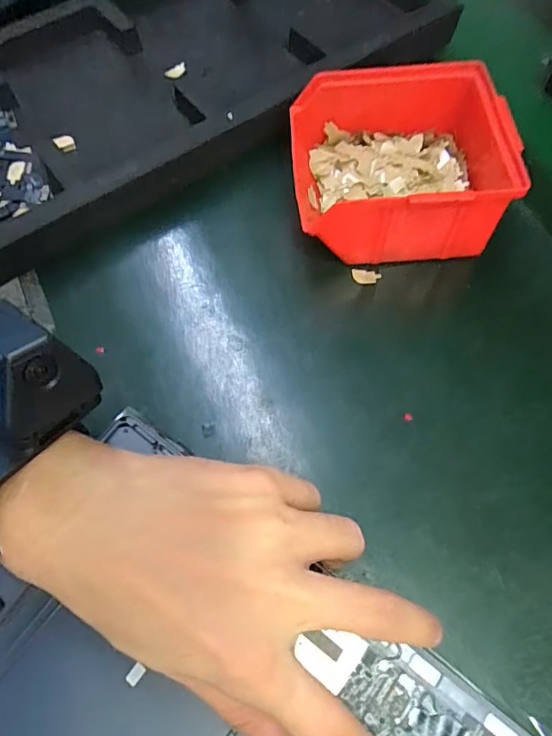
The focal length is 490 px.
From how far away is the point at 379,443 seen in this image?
0.953ft

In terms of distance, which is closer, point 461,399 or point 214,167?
point 461,399

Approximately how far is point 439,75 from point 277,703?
14.66 inches

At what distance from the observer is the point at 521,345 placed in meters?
0.320

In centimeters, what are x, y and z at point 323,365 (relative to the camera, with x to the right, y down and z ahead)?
(3.0, -0.2, 31.6)

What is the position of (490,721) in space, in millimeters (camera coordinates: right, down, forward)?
(92, 152, 213)

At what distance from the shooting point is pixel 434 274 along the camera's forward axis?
0.342 meters

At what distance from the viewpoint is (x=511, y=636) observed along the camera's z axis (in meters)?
0.247

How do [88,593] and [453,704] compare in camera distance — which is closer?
[88,593]

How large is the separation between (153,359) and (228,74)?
0.880 feet

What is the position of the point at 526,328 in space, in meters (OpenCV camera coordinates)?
(0.164, -0.026, 0.324)

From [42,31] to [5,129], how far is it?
0.105m

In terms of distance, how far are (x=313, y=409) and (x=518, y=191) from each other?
17.3 cm

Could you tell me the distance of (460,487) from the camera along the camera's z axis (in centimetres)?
27.9

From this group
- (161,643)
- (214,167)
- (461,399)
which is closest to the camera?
(161,643)

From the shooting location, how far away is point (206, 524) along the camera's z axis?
18.3cm

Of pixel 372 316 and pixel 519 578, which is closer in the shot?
pixel 519 578

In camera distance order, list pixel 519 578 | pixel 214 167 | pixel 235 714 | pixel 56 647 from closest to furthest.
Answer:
pixel 235 714 → pixel 56 647 → pixel 519 578 → pixel 214 167

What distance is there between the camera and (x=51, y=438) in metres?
0.183

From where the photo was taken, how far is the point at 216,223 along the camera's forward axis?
363 mm

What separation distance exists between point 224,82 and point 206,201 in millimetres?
124

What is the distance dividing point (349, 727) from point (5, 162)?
419mm

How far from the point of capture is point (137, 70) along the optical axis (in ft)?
1.457
